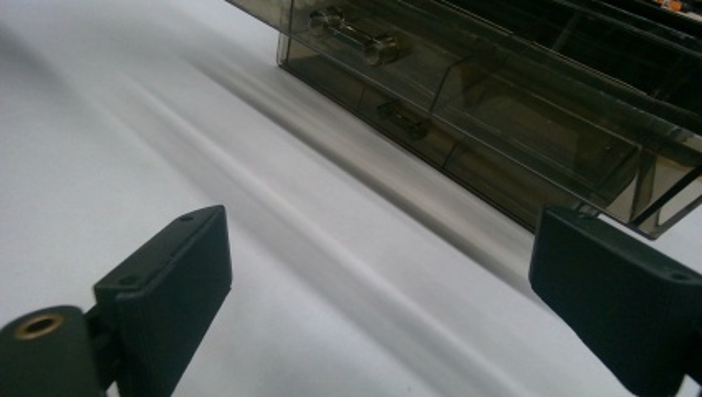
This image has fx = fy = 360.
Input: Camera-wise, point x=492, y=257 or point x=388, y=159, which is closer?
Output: Point x=492, y=257, it seems.
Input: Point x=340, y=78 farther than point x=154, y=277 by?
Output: About 18.6cm further away.
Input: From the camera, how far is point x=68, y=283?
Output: Roughly 11.8cm from the viewpoint.
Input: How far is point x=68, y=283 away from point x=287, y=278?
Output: They're about 7.2cm apart.
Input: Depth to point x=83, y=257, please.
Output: Around 12.6cm.
